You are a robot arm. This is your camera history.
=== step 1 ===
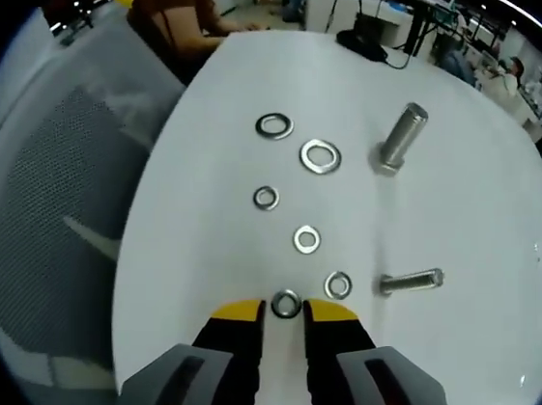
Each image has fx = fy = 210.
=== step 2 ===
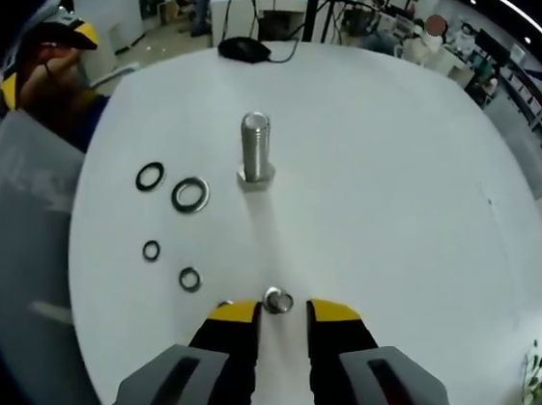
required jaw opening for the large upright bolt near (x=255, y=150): 1.9 cm.
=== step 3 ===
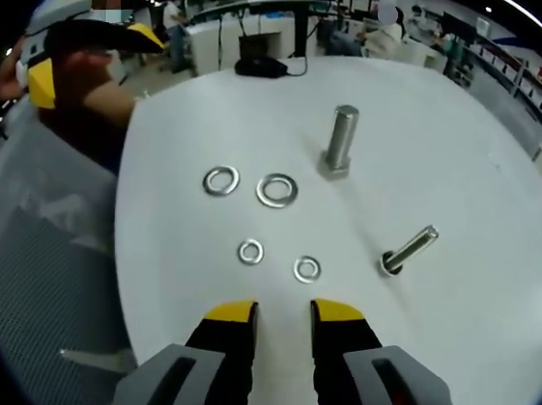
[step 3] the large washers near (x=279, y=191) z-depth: 17.9 cm.
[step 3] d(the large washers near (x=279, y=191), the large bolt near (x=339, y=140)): 6.8 cm.
